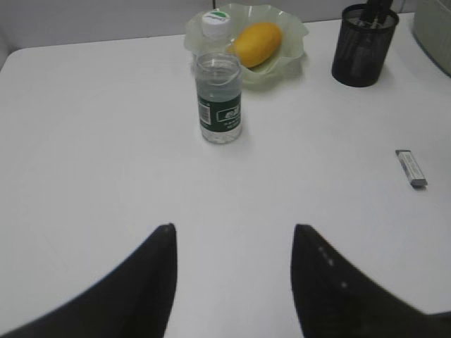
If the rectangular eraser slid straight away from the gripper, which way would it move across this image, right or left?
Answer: right
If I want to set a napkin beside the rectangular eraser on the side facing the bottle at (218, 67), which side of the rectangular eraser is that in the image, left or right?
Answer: left
